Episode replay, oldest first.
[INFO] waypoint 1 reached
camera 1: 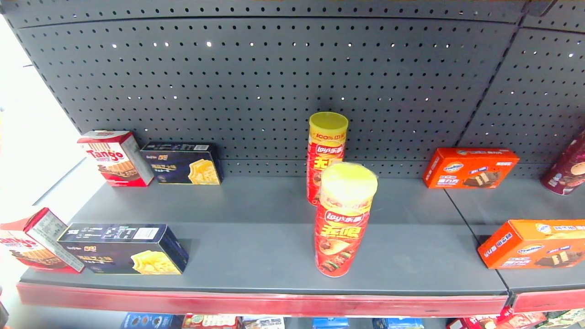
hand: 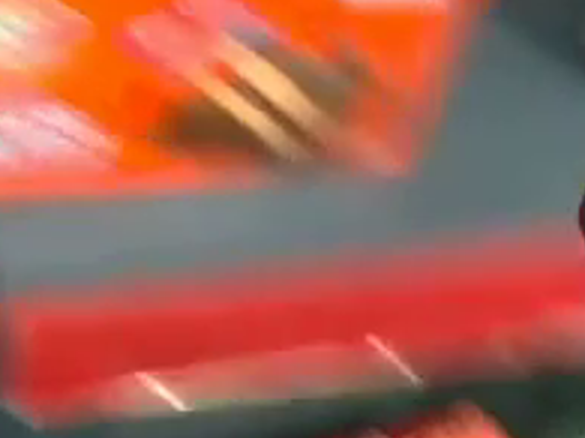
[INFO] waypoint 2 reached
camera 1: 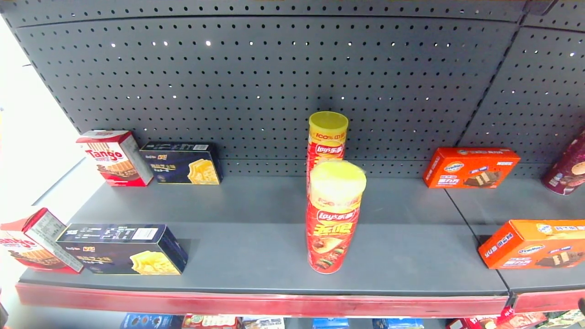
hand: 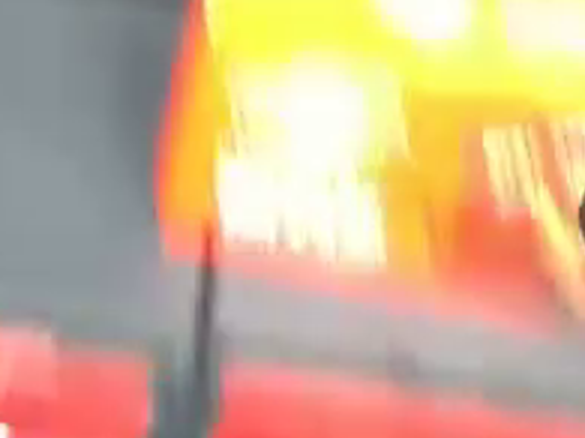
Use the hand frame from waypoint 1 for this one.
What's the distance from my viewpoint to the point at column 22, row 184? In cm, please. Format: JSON {"answer_cm": 31.7}
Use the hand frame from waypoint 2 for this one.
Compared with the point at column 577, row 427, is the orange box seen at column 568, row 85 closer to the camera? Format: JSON {"answer": true}
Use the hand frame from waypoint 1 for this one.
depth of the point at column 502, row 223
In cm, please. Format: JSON {"answer_cm": 35.8}
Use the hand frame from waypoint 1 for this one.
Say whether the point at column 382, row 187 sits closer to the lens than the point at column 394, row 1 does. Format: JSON {"answer": false}
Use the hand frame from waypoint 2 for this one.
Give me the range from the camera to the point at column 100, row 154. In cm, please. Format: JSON {"answer_cm": 30.9}
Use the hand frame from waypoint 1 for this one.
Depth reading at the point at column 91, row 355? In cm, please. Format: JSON {"answer_cm": 31.0}
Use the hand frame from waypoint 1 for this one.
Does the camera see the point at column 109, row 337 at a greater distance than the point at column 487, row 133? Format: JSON {"answer": false}
